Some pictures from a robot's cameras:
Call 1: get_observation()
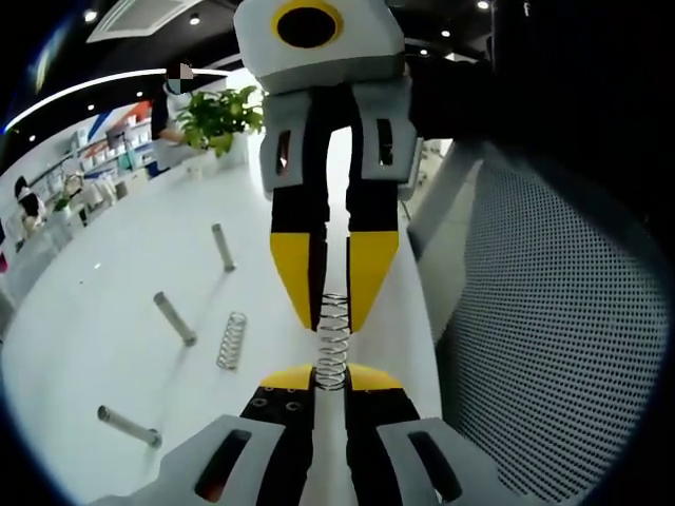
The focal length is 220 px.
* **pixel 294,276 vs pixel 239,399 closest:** pixel 294,276
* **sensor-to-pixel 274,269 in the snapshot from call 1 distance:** 25 centimeters
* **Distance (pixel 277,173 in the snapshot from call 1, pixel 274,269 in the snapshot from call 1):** 16 centimeters
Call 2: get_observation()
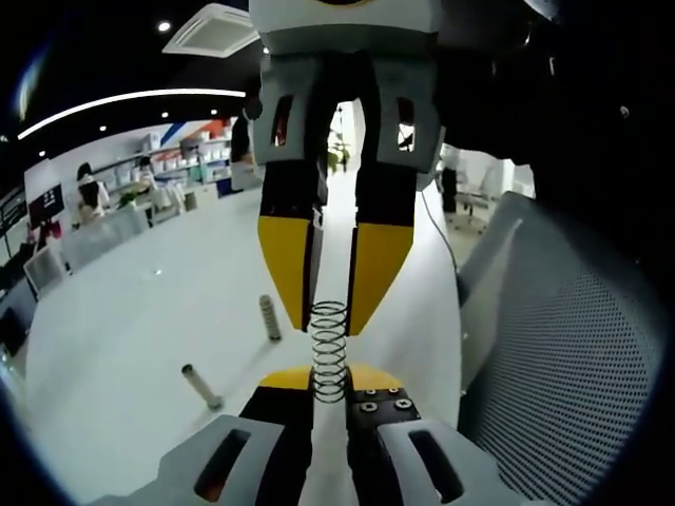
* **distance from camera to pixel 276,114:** 8 centimeters
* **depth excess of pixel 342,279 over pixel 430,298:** 6 centimeters
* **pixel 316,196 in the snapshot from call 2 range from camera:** 9 centimeters
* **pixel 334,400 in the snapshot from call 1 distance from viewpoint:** 13 centimeters
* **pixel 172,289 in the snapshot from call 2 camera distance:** 34 centimeters
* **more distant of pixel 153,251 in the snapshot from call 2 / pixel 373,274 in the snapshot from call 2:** pixel 153,251 in the snapshot from call 2
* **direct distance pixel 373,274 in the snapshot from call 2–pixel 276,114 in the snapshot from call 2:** 8 centimeters
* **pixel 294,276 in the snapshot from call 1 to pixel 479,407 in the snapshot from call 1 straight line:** 17 centimeters
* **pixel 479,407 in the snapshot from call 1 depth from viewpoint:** 12 centimeters
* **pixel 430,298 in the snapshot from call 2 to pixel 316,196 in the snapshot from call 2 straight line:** 26 centimeters
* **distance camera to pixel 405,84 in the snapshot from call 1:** 8 centimeters
